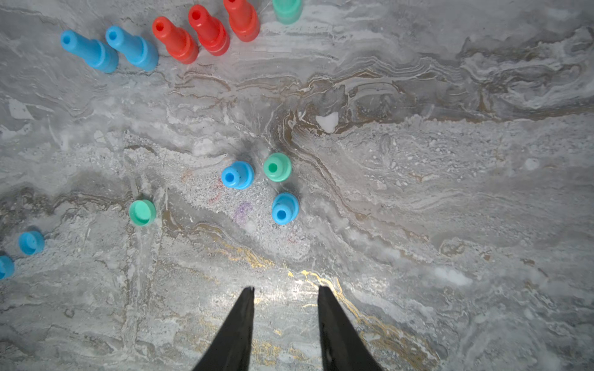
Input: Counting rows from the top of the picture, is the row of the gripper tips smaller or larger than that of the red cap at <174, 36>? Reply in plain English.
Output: The row number is larger for the gripper tips.
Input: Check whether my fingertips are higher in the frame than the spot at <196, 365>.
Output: Yes.
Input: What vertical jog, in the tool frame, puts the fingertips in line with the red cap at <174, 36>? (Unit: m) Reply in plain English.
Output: Looks like 0.11 m up.
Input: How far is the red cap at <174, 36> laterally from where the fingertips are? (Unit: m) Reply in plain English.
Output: Just about 0.10 m left.
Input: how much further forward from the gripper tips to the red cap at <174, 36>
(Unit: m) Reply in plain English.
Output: About 0.15 m, forward only.
